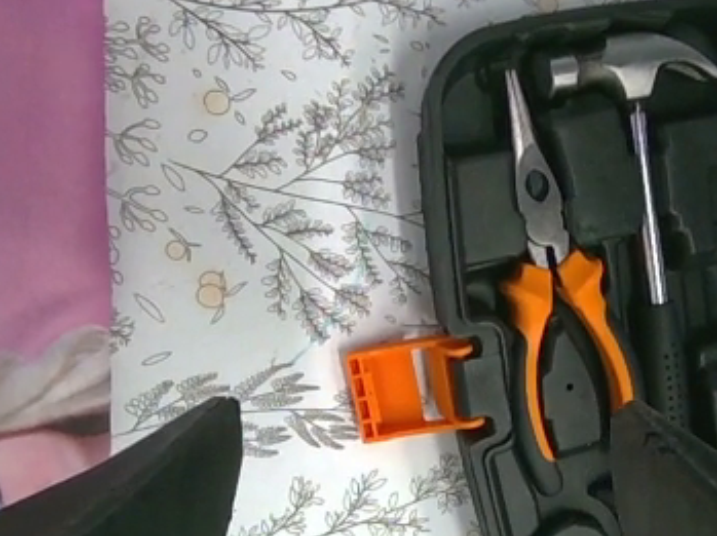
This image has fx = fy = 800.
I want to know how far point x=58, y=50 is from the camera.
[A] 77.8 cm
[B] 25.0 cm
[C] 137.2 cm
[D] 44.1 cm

B

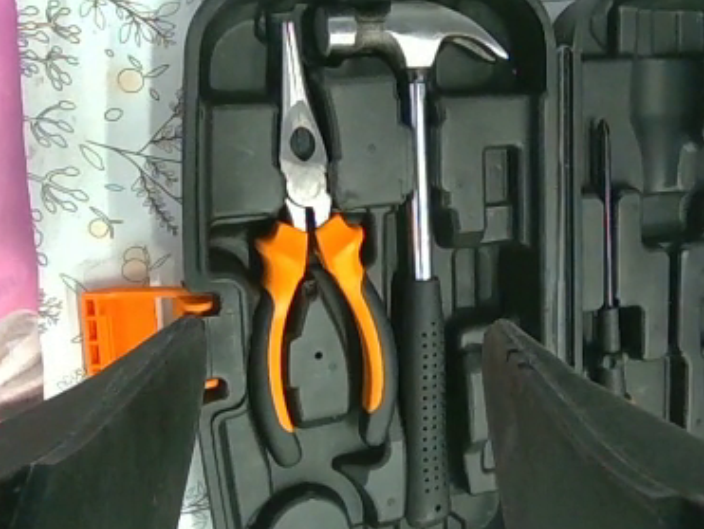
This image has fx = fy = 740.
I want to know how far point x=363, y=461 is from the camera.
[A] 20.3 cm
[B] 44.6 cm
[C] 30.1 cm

C

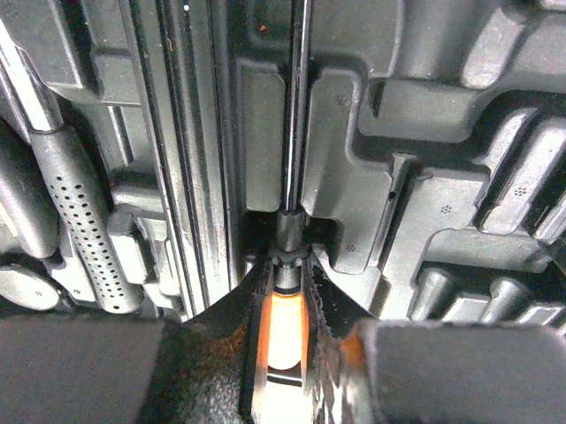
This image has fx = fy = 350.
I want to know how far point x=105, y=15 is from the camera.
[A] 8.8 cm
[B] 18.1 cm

A

